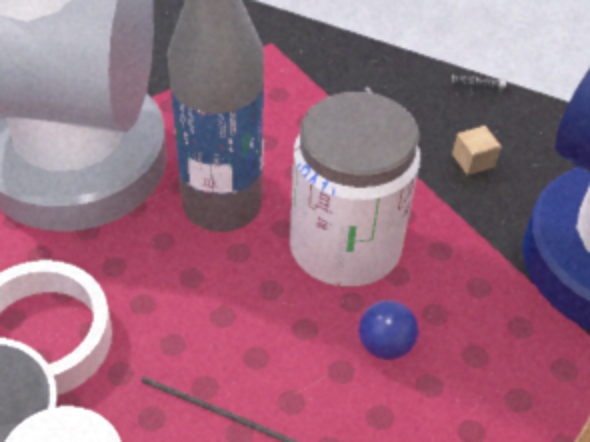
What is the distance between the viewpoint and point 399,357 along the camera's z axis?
0.582 metres

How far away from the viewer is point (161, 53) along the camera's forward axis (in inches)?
31.16

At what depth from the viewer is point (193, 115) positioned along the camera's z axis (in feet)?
1.905

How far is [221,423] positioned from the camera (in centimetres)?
56.3

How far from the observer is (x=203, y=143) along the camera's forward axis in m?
0.596

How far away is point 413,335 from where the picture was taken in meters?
0.578

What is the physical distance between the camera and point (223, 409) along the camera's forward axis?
1.857 feet

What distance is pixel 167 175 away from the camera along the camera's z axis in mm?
698

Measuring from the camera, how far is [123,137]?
67.4 cm
